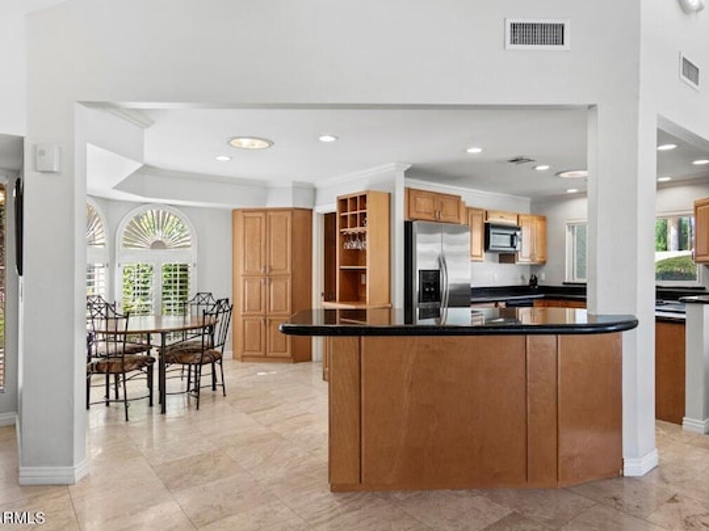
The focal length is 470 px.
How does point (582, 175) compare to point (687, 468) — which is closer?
point (687, 468)

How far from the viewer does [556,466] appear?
2.63m

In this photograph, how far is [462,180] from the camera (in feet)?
19.8

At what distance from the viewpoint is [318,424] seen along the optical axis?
3.86 m

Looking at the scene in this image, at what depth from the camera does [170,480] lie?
2862mm

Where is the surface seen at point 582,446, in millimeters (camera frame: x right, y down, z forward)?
(1322, 1051, 2672)

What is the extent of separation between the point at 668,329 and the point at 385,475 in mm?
2836

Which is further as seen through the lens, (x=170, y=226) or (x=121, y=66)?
(x=170, y=226)

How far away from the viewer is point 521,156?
4.74 m

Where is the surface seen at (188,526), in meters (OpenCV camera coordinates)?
(-0.82, 1.29, 2.35)

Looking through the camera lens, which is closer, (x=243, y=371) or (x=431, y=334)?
(x=431, y=334)

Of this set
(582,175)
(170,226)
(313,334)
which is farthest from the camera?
(170,226)

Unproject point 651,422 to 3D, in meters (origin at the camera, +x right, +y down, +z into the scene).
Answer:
(1.88, 0.99, 2.89)

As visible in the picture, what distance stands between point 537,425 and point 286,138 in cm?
310

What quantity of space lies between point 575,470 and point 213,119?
3.52 meters

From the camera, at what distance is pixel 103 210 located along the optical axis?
5996mm

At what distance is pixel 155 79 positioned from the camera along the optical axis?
2.82 metres

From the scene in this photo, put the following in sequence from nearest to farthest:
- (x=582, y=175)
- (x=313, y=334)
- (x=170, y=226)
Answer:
(x=313, y=334), (x=582, y=175), (x=170, y=226)

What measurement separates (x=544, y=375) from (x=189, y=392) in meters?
3.53

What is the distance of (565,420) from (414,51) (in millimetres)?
2342

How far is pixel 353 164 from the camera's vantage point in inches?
208

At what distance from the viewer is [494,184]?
6.30 meters

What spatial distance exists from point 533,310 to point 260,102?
2349 millimetres
